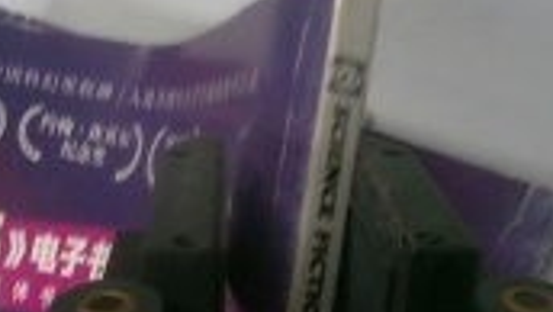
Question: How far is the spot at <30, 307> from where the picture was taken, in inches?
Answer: ~6.6 inches

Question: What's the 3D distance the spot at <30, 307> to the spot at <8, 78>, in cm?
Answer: ~5.7 centimetres

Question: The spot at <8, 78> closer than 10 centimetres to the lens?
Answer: no

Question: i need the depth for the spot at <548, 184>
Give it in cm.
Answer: ~12.9 centimetres

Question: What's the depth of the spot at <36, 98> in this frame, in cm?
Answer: ~16.9 centimetres

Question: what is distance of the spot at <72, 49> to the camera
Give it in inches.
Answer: ~6.7 inches

